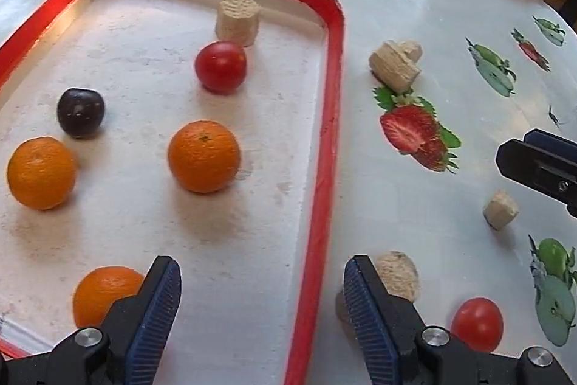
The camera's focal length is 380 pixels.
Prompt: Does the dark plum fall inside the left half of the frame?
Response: yes

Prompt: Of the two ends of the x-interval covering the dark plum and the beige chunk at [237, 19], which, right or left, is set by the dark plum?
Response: left

